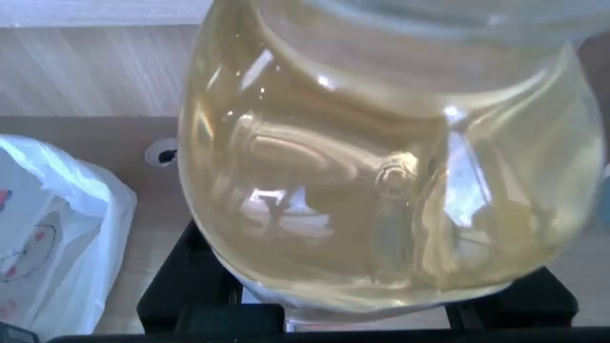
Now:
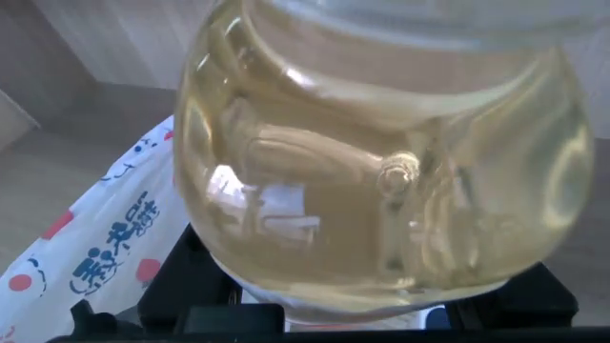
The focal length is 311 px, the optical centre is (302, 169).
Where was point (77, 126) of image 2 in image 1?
out of view
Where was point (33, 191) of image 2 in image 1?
out of view
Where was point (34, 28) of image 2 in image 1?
out of view
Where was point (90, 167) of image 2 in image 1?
out of view
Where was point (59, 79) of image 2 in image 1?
out of view
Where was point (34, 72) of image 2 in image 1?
out of view
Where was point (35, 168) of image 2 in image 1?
out of view
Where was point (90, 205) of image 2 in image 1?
out of view
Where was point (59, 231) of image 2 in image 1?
out of view
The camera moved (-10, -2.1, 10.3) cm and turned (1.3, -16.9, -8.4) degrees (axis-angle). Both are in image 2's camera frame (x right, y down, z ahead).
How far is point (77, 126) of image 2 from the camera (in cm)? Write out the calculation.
Match in image 1: out of view, so can't triangulate
Estimated depth ≈ 61.5 cm
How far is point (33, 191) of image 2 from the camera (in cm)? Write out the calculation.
Match in image 1: out of view, so can't triangulate
Estimated depth ≈ 49.5 cm
